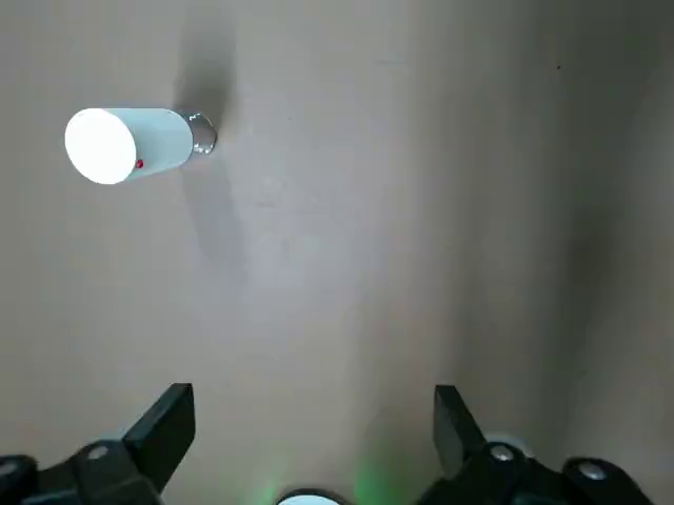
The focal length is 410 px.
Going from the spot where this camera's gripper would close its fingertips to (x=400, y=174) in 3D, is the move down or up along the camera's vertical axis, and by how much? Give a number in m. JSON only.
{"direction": "up", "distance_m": 0.151}

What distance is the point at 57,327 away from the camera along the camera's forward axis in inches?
23.64

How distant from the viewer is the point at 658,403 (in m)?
0.565

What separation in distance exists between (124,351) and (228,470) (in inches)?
10.19

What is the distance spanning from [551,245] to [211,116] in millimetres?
443

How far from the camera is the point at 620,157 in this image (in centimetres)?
46.4

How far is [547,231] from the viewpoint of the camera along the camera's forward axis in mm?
499

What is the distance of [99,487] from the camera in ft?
0.280

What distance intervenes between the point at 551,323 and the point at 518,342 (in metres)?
0.049

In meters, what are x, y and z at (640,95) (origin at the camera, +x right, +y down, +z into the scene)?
(0.329, -0.178, 0.441)

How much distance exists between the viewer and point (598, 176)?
0.472m

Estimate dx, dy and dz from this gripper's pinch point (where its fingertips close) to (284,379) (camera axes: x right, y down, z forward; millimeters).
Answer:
(-71, 127, 444)

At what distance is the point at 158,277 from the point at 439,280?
38.0cm

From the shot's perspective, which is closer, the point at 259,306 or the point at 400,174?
the point at 400,174

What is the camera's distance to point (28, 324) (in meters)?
0.602

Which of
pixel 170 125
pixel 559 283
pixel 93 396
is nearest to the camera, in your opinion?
pixel 170 125

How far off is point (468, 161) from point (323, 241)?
200 millimetres

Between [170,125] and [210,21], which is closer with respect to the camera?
[170,125]

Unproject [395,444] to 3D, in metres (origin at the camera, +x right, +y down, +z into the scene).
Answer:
(0.087, 0.286, 0.624)

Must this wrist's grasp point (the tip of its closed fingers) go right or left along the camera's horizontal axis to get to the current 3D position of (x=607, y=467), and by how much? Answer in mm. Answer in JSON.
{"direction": "right", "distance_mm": 69}

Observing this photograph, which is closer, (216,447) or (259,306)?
(259,306)

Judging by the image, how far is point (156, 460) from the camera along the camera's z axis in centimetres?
11.6

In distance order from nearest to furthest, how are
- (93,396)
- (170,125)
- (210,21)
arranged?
1. (170,125)
2. (210,21)
3. (93,396)

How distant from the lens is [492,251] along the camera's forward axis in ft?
1.679

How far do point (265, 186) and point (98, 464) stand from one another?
43.6 centimetres

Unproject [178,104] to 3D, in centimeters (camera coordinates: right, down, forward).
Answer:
(-19.0, -18.3, 48.2)

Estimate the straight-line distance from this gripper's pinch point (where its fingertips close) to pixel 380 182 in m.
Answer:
0.372
